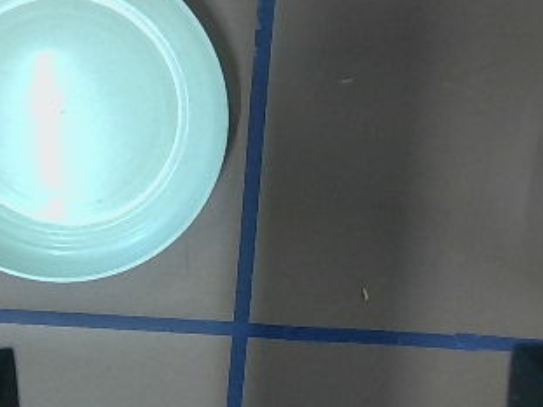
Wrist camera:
100 centimetres: is the green plate at 58,109 farther than that from the camera? Yes or no? Write "N/A" for anything that's not in the picture.
no
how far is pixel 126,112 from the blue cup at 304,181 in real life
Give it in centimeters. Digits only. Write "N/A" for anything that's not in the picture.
N/A
